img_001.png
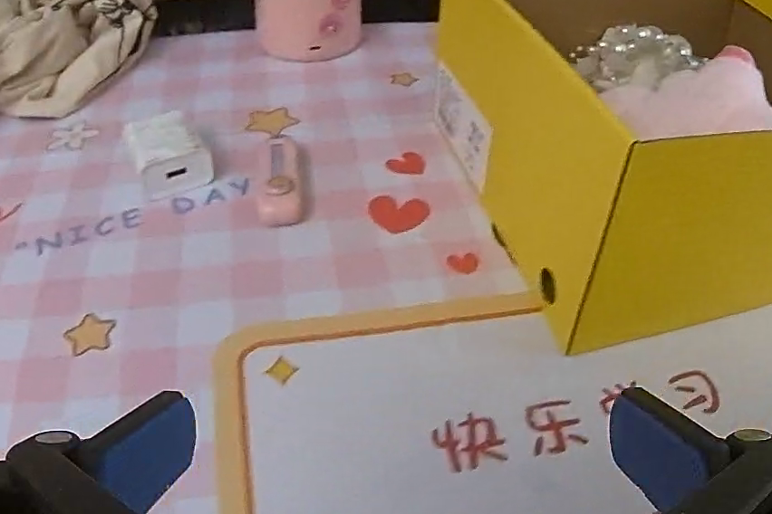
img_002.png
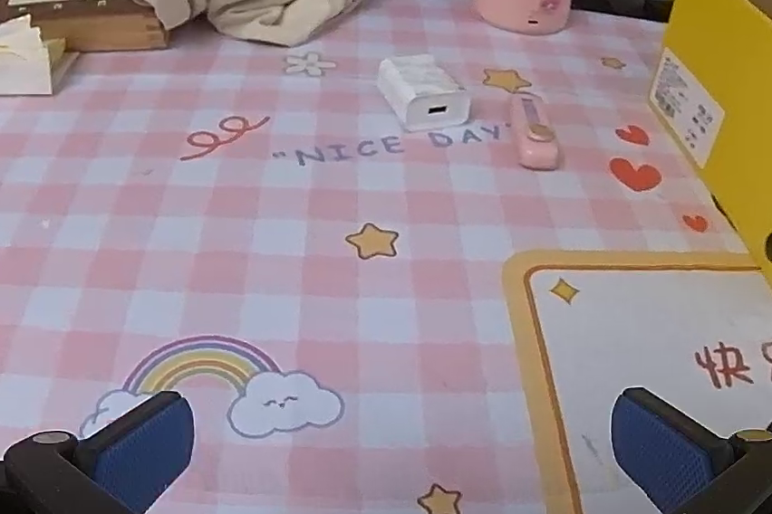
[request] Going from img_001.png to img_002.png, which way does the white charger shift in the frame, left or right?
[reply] right
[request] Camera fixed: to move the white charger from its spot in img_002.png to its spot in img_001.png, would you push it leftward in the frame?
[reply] yes
